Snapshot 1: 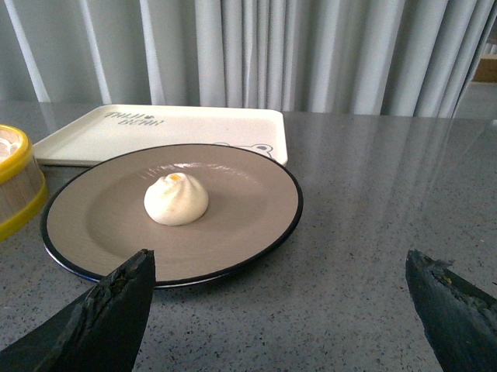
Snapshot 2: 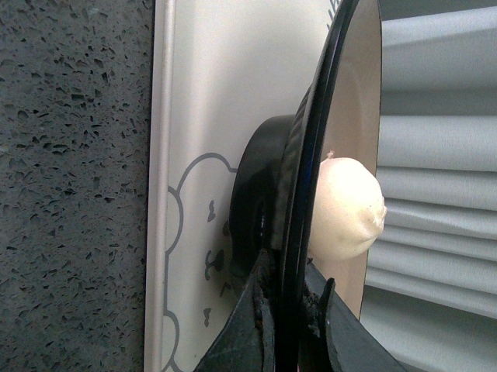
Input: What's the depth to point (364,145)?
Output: 219 mm
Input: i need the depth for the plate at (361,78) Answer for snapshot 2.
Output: 184 mm
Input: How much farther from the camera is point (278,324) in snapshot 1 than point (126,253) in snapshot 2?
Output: 106 mm
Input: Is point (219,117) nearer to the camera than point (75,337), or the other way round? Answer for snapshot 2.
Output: Point (75,337)
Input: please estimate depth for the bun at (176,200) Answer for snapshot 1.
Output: 269 mm
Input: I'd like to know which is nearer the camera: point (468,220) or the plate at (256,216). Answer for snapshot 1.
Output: The plate at (256,216)
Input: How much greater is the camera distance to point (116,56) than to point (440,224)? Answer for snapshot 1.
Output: 330 mm
